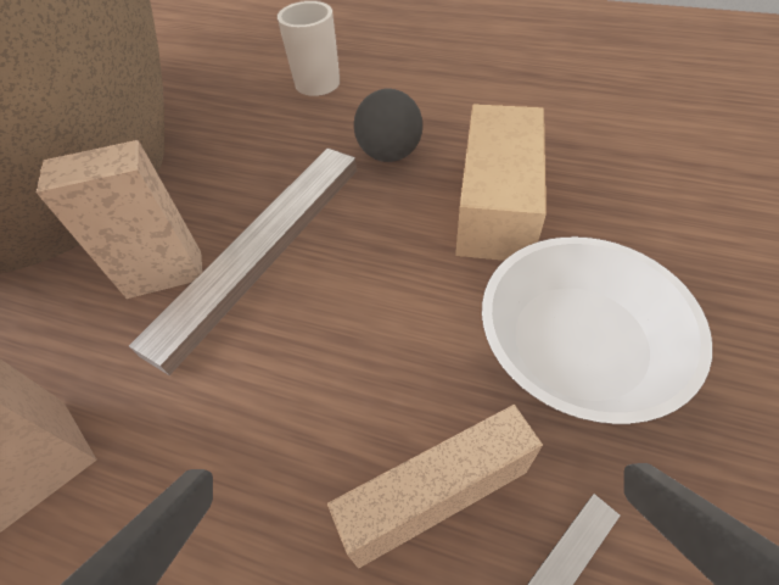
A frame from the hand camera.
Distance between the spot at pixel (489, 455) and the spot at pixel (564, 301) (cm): 9.4
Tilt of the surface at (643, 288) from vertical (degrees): 35
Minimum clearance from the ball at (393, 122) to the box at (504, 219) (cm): 2.7
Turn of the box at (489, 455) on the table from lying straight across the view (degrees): 27
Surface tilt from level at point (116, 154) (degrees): 0
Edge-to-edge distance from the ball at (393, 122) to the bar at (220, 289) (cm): 0.6
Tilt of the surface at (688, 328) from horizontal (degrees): 62
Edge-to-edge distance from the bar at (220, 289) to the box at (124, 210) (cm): 0.5
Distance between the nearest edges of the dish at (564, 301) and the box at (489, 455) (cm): 1.2
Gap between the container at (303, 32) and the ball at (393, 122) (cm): 6.2
